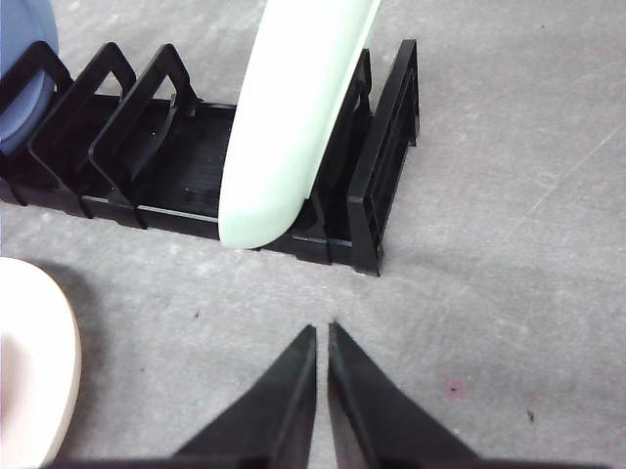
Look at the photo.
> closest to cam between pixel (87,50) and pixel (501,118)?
Pixel (501,118), it seems.
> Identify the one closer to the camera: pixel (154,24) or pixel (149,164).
I'd say pixel (149,164).
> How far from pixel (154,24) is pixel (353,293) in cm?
Approximately 38.4 cm.
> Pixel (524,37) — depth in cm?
35.0 cm.
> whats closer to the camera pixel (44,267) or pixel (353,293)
I'd say pixel (353,293).
